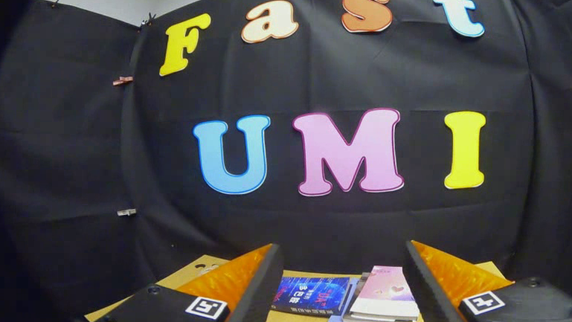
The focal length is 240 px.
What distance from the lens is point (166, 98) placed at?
1.089 metres

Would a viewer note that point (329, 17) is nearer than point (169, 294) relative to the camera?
No

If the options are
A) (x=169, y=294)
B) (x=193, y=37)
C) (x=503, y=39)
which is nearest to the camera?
(x=169, y=294)

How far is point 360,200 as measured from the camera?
2.717 feet

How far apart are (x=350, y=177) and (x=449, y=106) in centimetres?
47.4

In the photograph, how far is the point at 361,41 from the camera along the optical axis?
789mm

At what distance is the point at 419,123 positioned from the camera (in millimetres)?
749

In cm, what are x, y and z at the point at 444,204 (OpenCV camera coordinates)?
(56.5, 19.2, 74.2)

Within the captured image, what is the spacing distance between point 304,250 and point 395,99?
0.740 m

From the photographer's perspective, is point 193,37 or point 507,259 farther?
point 193,37

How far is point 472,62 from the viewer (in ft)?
2.183

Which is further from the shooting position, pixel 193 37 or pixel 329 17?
pixel 193 37

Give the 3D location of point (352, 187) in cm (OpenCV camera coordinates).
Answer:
(23.0, 10.7, 83.4)

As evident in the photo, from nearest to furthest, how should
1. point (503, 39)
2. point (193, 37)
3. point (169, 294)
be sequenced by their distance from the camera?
point (169, 294) → point (503, 39) → point (193, 37)

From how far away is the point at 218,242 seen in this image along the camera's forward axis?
1.060 meters

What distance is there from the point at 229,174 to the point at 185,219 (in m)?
0.410

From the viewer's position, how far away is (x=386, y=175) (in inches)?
31.28

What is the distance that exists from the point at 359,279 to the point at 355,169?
1.401 ft

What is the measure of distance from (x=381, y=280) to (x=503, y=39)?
1.187 m

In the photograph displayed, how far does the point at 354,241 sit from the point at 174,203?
2.821 ft

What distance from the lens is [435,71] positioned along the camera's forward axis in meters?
0.717

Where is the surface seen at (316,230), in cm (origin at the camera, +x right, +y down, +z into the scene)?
(10.5, 30.3, 88.4)

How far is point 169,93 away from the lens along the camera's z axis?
1.084 metres
